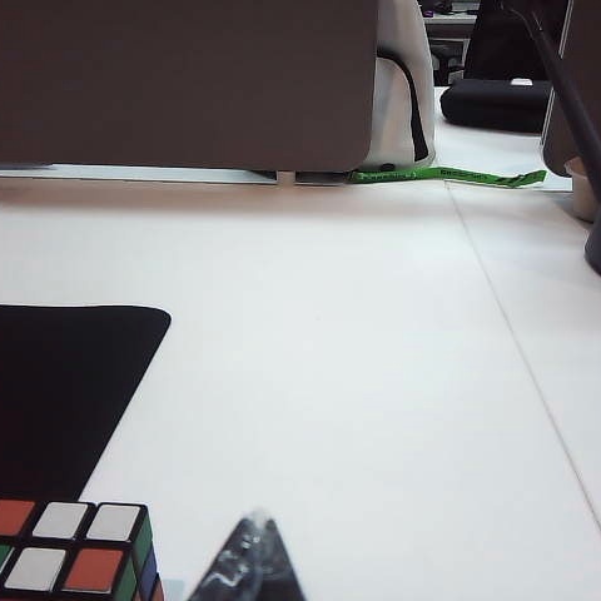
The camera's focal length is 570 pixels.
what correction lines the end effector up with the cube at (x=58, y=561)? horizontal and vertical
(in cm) Left by 7.6 cm; down by 9.2 cm
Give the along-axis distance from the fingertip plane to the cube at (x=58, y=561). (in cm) 5.2 cm
